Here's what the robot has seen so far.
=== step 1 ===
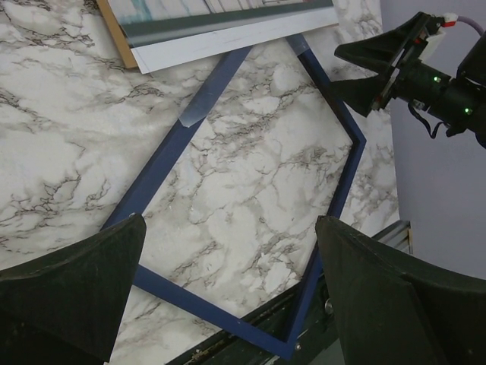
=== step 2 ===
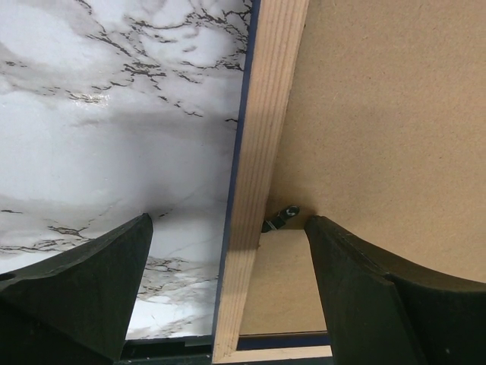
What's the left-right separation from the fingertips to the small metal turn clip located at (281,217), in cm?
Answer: right: 2.5
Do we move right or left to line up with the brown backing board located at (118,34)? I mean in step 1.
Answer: left
